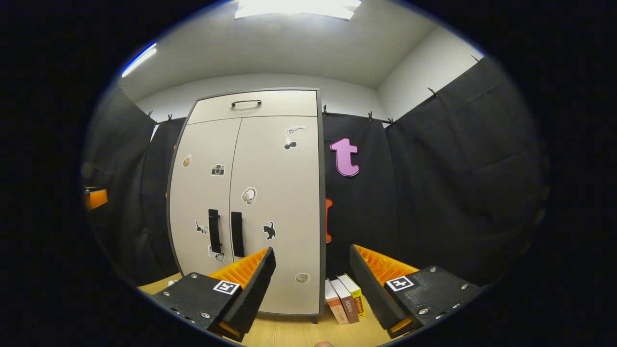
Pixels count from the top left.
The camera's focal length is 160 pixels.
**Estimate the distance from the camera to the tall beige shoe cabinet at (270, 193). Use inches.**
16.4

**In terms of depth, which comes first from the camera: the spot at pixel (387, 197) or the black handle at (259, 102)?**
black handle at (259, 102)

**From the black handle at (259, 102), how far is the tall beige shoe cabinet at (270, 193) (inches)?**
15.2

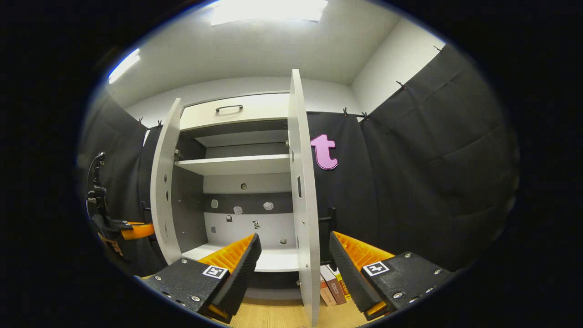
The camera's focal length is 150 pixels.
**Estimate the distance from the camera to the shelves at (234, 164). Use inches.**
20.3

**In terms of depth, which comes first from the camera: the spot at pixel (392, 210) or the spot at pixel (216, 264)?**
spot at pixel (216, 264)

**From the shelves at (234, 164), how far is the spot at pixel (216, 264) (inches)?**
18.9

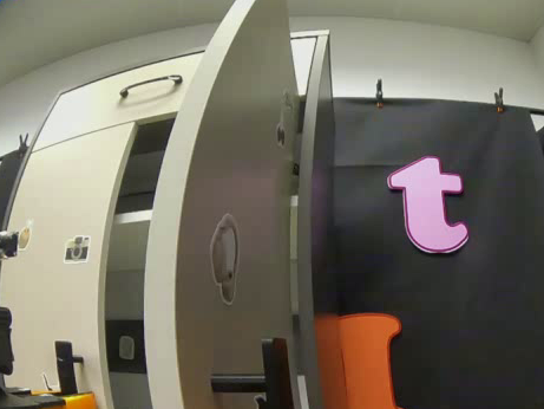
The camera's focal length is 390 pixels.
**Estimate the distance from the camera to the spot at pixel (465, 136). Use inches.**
40.9

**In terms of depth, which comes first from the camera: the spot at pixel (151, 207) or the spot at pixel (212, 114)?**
spot at pixel (212, 114)

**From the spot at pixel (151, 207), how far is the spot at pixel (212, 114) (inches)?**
26.9

